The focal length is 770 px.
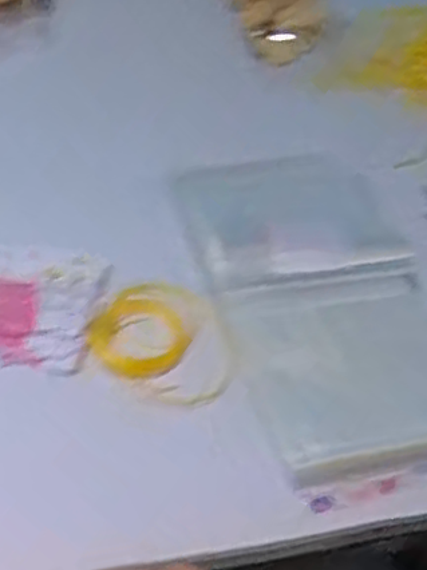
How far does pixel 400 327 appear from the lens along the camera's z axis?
0.606 meters

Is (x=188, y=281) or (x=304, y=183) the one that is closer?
(x=188, y=281)

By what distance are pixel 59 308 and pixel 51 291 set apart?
2.5 cm

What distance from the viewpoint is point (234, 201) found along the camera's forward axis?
0.647 meters

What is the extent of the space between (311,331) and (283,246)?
8.0 cm

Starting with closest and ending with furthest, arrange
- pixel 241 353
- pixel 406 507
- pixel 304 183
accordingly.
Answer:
pixel 406 507
pixel 241 353
pixel 304 183

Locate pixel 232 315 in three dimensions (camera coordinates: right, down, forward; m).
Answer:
(0.014, 0.023, 0.576)

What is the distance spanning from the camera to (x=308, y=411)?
531 millimetres

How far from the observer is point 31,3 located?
2.704 ft

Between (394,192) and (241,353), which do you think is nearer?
(241,353)

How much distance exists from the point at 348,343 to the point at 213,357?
0.104 meters

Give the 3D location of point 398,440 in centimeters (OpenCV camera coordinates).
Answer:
(12.5, 10.6, 53.2)

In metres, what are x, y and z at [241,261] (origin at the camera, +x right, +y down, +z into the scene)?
(0.022, -0.018, 0.609)

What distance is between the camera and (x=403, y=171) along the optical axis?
2.359 feet

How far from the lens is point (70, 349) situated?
1.801 ft

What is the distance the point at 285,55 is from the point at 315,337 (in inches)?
15.77

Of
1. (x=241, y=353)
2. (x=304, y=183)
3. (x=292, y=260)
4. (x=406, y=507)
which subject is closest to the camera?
(x=406, y=507)

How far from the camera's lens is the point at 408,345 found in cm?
59.6

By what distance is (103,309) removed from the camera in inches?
22.66

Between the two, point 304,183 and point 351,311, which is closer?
point 351,311

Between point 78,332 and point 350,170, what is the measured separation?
30.8 cm

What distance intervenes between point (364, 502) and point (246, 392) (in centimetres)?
10.3

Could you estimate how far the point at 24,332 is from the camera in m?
0.561
